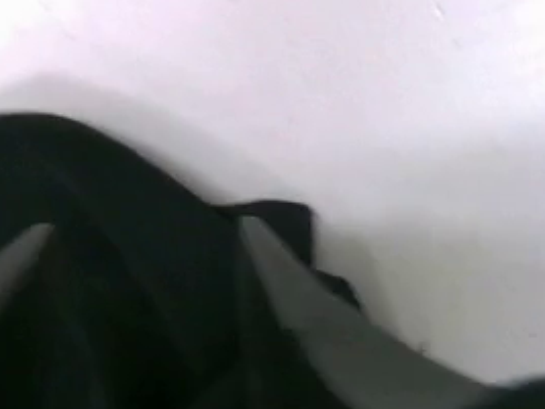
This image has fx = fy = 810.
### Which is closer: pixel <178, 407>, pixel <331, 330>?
Pixel <331, 330>

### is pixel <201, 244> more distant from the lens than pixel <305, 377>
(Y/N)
Y

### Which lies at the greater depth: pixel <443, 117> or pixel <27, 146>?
Pixel <27, 146>

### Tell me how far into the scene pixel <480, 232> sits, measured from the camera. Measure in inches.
8.1 inches

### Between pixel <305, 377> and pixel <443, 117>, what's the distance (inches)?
5.4 inches

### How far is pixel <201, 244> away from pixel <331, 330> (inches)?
5.3 inches

